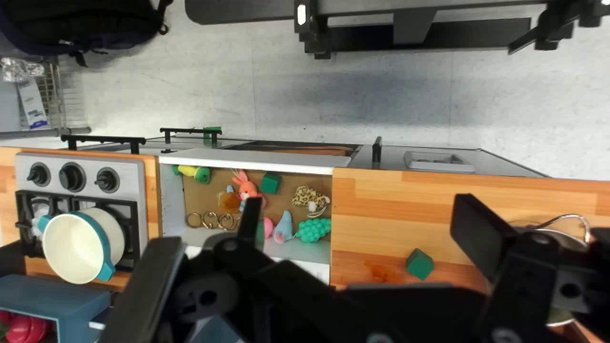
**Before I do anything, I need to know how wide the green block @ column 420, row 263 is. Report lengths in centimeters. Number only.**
3.7

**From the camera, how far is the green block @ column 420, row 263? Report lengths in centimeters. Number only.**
50.3

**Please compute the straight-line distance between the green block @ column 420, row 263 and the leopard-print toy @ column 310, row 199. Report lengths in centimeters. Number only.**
22.9

